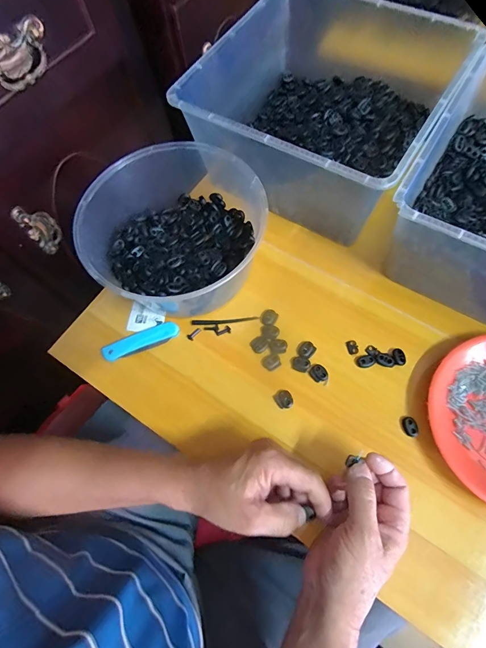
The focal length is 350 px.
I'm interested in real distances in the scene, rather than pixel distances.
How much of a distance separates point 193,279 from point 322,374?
0.21 metres

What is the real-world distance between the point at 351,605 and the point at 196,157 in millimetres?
533

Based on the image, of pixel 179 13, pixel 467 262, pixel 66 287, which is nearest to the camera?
pixel 467 262

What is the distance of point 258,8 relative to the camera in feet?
1.66

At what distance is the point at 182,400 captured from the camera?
17.28 inches

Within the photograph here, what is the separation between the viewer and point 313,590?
284 millimetres

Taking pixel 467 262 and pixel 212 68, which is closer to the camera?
pixel 467 262

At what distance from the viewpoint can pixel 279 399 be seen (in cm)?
41.5

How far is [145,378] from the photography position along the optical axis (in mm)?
450

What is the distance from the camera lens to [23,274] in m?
0.55

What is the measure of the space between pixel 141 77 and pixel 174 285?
1.069 ft

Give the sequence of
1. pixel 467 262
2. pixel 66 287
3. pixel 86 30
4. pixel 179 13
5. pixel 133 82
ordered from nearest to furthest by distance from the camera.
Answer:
pixel 467 262
pixel 86 30
pixel 179 13
pixel 133 82
pixel 66 287

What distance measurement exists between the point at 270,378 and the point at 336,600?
0.23 meters

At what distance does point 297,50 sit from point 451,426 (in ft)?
2.09

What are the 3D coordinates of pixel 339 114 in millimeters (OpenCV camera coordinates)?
(142, -303, 513)

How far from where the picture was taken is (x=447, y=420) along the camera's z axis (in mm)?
384

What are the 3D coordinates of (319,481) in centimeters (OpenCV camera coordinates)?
(6.9, 14.1, 30.5)

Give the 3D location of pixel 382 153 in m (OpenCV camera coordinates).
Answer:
(0.193, -0.233, 0.482)

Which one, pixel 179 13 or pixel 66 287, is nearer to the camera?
pixel 179 13

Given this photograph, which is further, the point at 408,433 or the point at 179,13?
the point at 179,13

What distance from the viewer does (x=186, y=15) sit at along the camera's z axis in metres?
0.48

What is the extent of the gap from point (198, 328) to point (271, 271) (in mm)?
125

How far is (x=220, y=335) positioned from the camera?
1.505 feet
